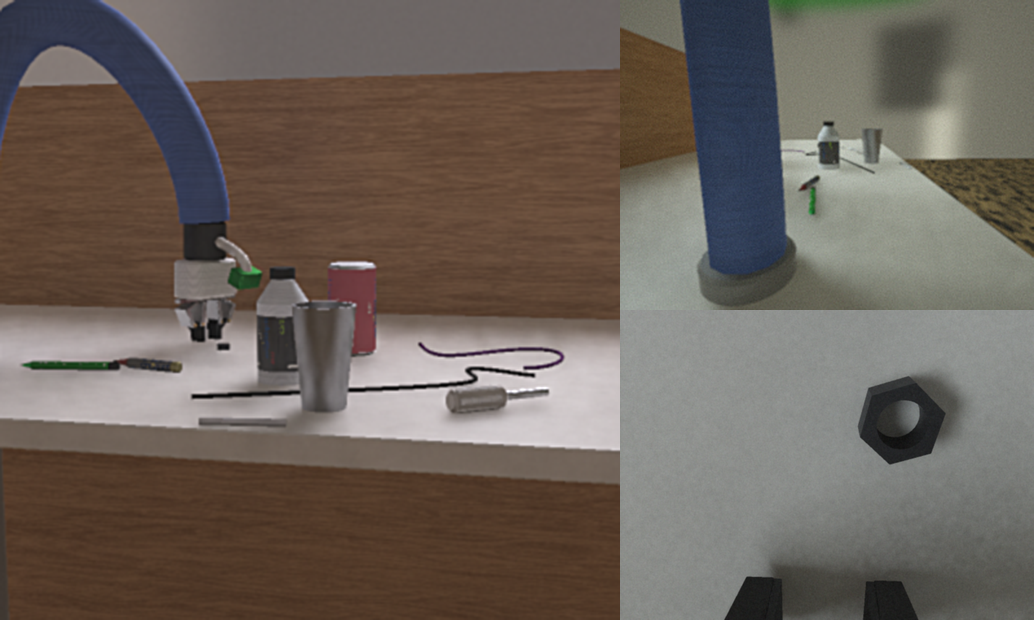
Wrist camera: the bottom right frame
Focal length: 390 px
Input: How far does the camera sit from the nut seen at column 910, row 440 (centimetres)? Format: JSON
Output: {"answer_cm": 8.7}
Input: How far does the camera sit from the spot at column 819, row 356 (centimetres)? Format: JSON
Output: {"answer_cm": 8.6}
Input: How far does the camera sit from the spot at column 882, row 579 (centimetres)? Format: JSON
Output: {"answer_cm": 10.8}
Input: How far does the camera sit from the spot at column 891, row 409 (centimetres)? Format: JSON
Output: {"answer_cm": 9.0}
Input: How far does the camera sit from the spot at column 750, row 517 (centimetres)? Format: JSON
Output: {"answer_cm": 10.1}
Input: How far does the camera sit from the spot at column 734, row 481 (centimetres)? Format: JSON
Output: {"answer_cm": 9.8}
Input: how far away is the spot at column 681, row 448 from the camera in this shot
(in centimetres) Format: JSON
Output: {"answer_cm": 9.4}
